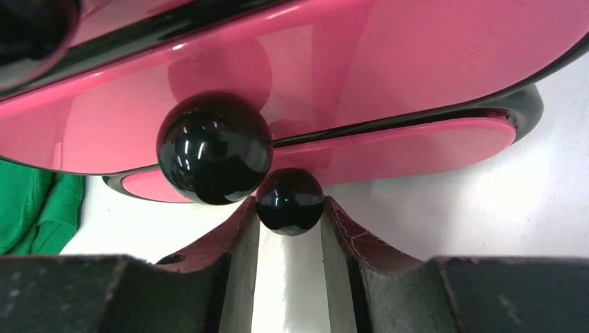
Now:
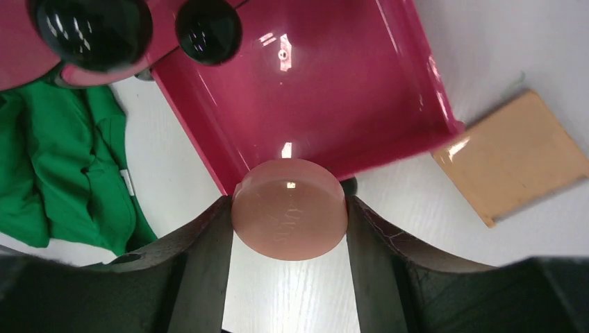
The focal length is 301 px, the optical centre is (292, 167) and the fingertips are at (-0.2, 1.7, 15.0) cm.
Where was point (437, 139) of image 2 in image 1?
out of view
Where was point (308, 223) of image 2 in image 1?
out of view
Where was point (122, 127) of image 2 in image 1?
[64, 240]
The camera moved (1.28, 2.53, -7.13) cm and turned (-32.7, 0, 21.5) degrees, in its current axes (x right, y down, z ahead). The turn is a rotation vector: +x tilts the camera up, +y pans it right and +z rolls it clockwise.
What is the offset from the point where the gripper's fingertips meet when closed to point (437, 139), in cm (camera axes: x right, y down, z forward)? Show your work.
Match in image 1: out of view, so can't triangulate
Depth ≈ 17.9 cm
Right of the camera = (x - centre x) · depth / focal length = (437 - 292) · 17.9 / 301 = 8.6 cm
Down from the camera = (y - centre y) · depth / focal length = (139 - 167) · 17.9 / 301 = -1.7 cm
From the fingertips = (right, down, depth) - fingertips = (8.6, -1.7, 17.9) - (-0.2, 1.7, 15.0) = (8.8, -3.4, 2.9) cm
Between the fingers? no
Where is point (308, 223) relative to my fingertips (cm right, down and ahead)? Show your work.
Match in image 1: out of view, so can't triangulate
Depth ≈ 13.7 cm
Right of the camera = (x - centre x) · depth / focal length = (308 - 292) · 13.7 / 301 = 0.7 cm
Down from the camera = (y - centre y) · depth / focal length = (223 - 167) · 13.7 / 301 = 2.5 cm
From the fingertips = (right, down, depth) - fingertips = (0.7, 2.5, 13.7) - (-0.2, 1.7, 15.0) = (0.9, 0.8, -1.3) cm
Between the fingers? yes
